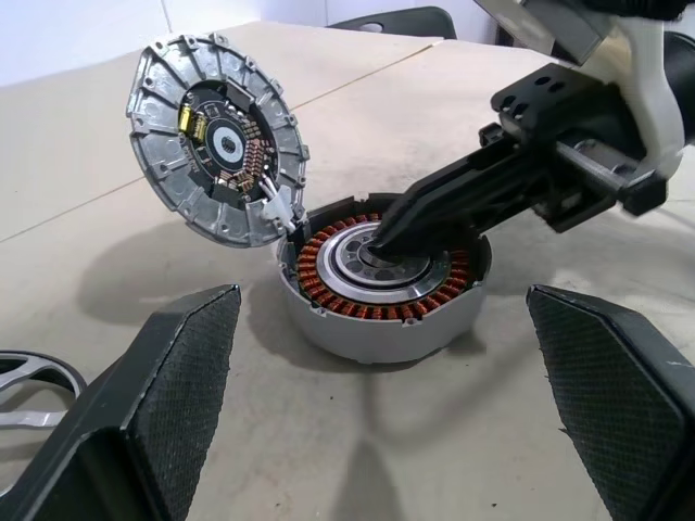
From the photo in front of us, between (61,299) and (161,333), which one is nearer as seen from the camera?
(161,333)

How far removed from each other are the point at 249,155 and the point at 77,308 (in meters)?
0.118

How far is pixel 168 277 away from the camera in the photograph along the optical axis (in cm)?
22.7

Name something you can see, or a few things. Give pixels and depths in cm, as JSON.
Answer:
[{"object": "motor housing", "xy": [380, 284], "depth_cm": 17.2}]

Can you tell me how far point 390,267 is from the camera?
17.9cm

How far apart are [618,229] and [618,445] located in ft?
0.716

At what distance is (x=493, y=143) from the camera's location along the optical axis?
0.173m

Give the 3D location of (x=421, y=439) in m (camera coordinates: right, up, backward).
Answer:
(0.026, -0.063, -0.150)

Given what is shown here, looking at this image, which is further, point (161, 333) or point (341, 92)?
point (341, 92)

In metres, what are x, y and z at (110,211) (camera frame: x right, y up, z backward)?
(-0.159, 0.033, -0.281)

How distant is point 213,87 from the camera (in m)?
0.178

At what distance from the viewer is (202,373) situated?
79mm

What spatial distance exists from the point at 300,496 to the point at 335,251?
3.84 inches

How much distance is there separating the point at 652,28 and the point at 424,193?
88 millimetres

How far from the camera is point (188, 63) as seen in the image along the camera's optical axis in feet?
0.533

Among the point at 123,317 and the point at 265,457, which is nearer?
the point at 265,457

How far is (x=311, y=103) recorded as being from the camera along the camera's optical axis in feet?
1.361

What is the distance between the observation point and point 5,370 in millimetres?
167
